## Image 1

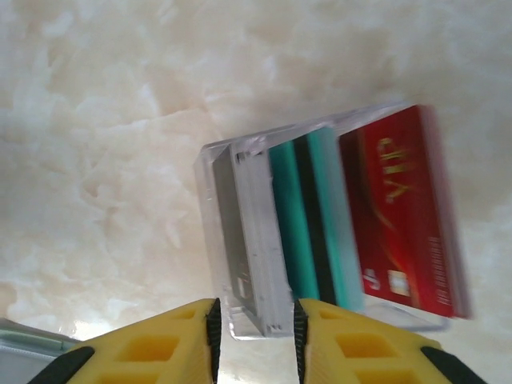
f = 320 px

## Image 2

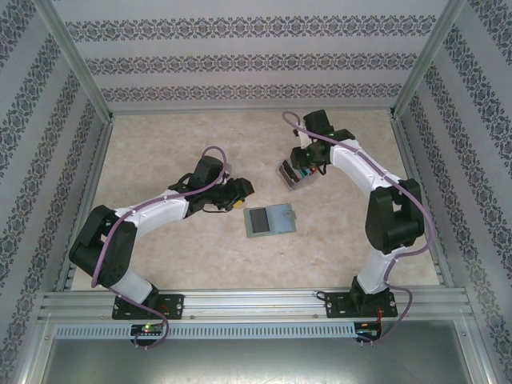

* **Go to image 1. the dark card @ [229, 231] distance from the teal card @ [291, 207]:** 4.2 centimeters
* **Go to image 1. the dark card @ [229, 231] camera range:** 18.1 centimeters
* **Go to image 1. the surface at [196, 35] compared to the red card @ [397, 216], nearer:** The red card @ [397, 216]
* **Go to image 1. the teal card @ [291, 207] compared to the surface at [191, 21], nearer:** The teal card @ [291, 207]
